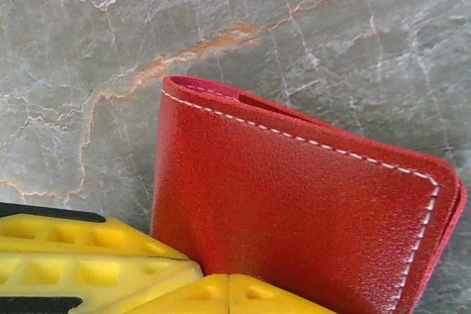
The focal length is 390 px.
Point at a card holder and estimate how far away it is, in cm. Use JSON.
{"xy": [272, 195], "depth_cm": 8.7}
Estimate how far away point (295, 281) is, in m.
0.09
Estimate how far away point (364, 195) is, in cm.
7.6
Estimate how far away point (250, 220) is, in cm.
9.3
